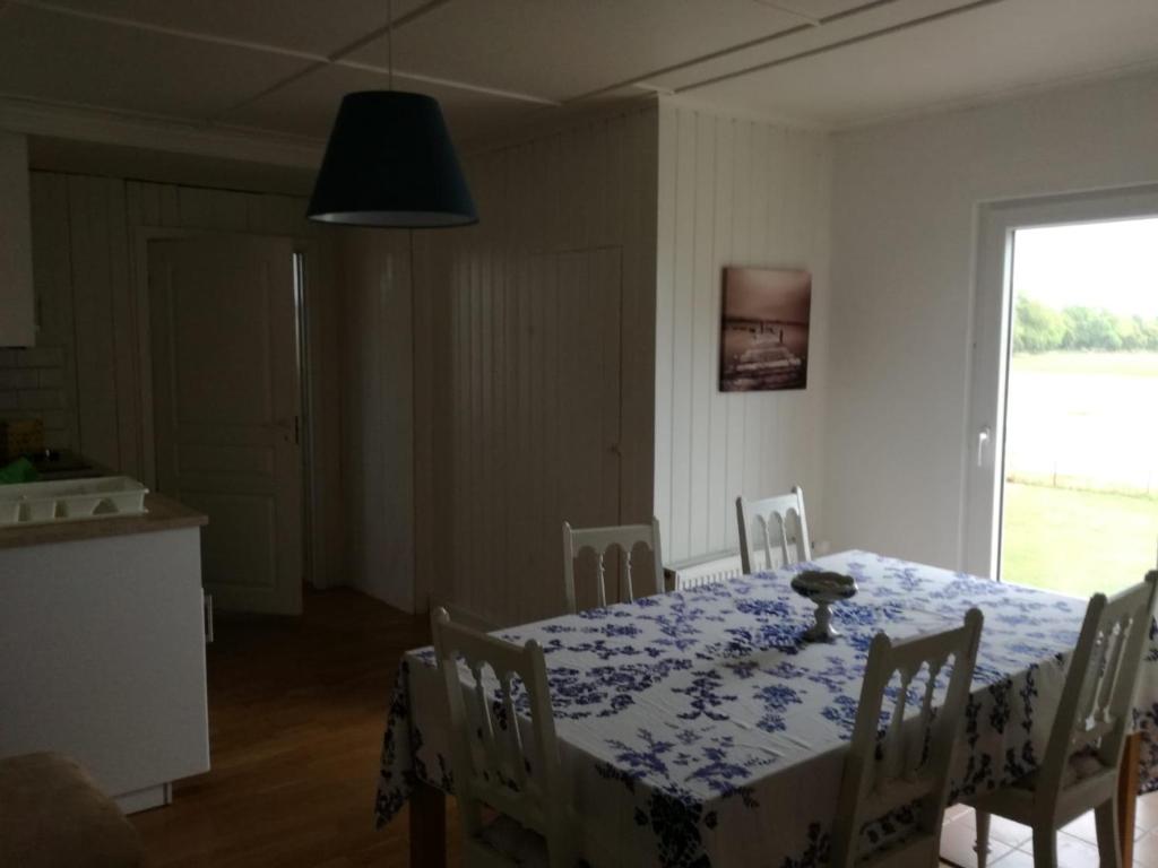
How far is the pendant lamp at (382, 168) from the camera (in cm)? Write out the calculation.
Edges: (306, 211), (477, 211)
Physical size: about 34.8 cm
Size in pixels = 477 - 306 = 171 px
Focal length: about 940 px
Distance = focal length * physical size / size in pixels = 940 * 34.8 / 171 = 191.3 cm
